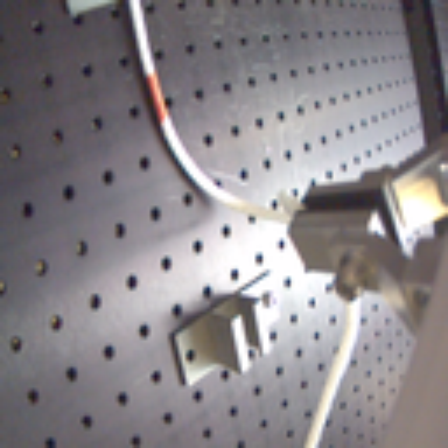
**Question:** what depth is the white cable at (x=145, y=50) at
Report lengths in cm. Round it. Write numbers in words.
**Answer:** twenty-one centimetres

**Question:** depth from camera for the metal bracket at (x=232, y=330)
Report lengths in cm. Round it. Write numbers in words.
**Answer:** twenty-two centimetres

